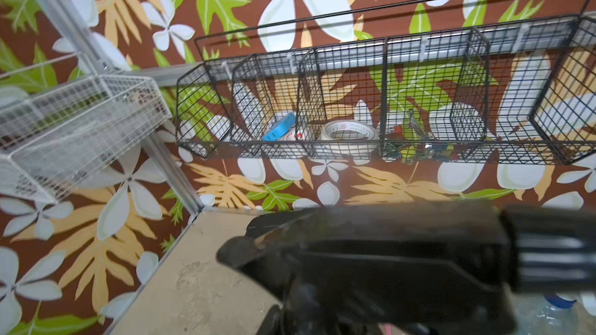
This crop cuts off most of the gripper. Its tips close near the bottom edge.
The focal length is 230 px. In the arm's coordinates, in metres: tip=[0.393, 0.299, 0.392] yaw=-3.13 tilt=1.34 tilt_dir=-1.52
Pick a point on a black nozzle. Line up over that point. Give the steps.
Black nozzle: at (570, 248)
Going straight down, the gripper lands at: (318, 318)
Error right in the picture: about 0.062 m
Error up in the picture: about -0.011 m, after correcting for the viewing angle (in raw pixels, the point is above the landing spot)
Picture right, in the arm's axes = (cos(yaw), sin(yaw)) = (cos(-3.13), sin(-3.13)) = (-1.000, -0.012)
Picture up, in the arm's axes = (-sin(yaw), cos(yaw)) = (0.012, -1.000)
Move = error right * picture right + error up * picture up = 0.062 * (-1.000, -0.012) + (-0.011) * (0.012, -1.000) = (-0.062, 0.010) m
New position = tip + move = (0.393, 0.299) + (-0.062, 0.010) = (0.331, 0.309) m
Distance to move = sqrt((-0.062)^2 + 0.010^2) = 0.063 m
Lined up to begin with (within 0.02 m)? 0.063 >= 0.02, so no
